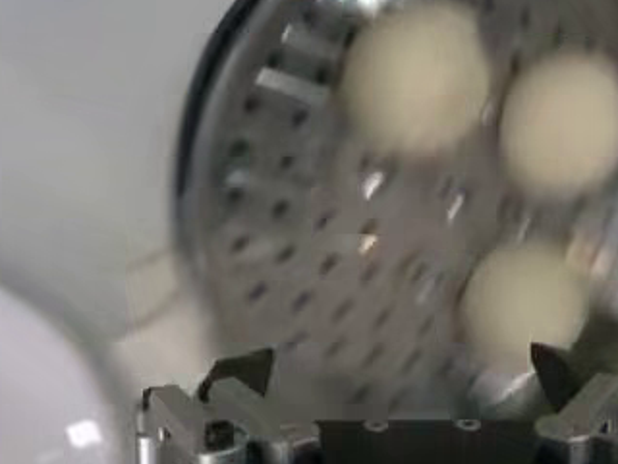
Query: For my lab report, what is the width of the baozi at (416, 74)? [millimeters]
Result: 73
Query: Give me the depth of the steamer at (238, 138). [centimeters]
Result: 30.9
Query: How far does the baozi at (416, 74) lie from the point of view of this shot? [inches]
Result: 11.9
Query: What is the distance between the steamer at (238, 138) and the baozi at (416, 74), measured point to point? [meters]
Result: 0.091
